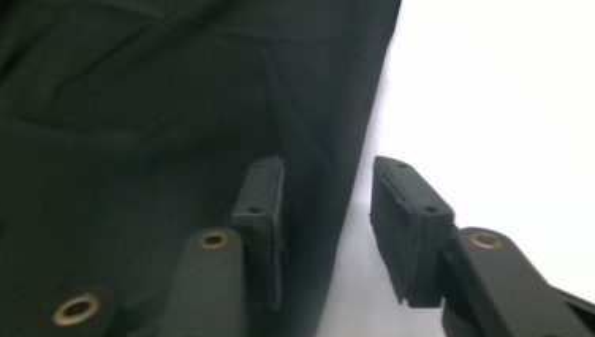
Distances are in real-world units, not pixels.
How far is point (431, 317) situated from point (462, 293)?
0.227 ft

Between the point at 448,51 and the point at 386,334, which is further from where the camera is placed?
the point at 448,51

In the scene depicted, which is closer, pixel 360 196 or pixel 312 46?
pixel 360 196

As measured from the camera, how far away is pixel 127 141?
0.444ft

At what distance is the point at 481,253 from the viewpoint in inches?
2.51

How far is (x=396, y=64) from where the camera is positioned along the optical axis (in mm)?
162

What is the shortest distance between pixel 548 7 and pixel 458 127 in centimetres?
8.7

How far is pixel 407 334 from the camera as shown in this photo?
0.121 metres

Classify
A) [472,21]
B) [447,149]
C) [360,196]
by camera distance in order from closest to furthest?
[360,196] < [447,149] < [472,21]

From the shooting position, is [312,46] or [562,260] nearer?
[562,260]

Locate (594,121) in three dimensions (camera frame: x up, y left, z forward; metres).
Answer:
(0.020, -0.125, 0.143)

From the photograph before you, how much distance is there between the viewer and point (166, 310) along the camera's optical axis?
0.053 meters

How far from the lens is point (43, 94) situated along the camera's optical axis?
0.503 feet

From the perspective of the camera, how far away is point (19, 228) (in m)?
0.118

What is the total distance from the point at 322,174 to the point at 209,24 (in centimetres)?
10.0

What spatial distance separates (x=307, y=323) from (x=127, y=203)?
75mm

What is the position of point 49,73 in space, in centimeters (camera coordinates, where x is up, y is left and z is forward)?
(4.5, 11.7, 16.0)

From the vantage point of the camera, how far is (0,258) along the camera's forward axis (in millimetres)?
113

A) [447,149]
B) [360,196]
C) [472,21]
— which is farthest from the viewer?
[472,21]

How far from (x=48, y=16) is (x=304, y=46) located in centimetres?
13.5

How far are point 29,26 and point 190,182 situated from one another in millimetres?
134

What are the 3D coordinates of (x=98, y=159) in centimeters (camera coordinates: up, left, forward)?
(0.4, 7.6, 13.1)

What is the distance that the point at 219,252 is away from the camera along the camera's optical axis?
65 millimetres
